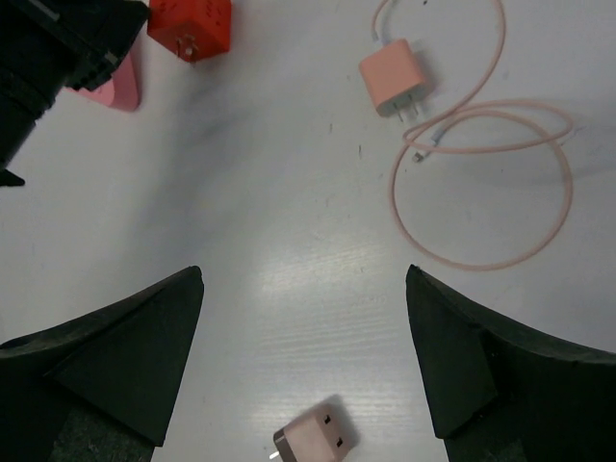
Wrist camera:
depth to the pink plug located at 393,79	0.287 meters.
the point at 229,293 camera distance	0.358 meters.
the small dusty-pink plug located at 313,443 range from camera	0.279 meters.
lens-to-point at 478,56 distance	0.288 meters.
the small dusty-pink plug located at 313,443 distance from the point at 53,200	0.450 meters.
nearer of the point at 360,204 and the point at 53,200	The point at 360,204.
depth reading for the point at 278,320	0.333 meters.
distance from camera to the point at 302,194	0.338 meters.
